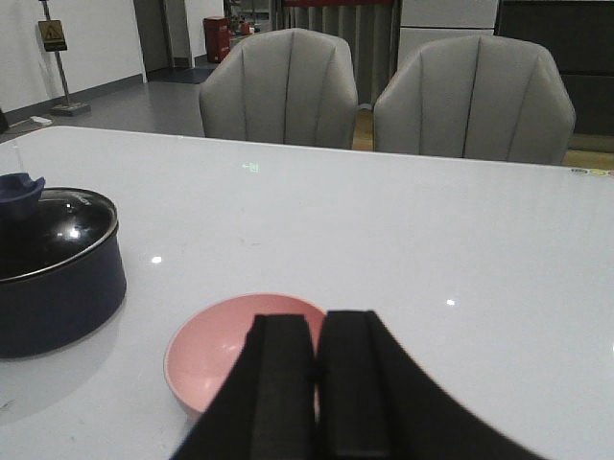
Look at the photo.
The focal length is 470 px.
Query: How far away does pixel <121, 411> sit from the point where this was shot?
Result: Roughly 383 millimeters
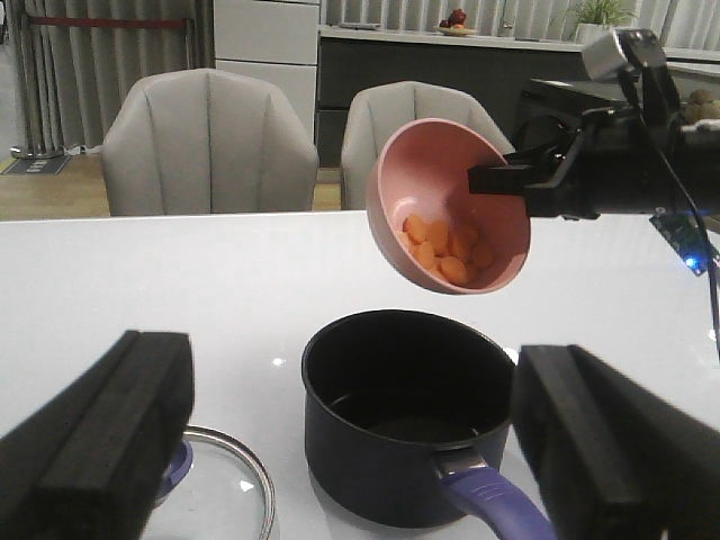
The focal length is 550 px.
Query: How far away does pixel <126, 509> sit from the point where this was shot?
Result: Roughly 77 millimeters
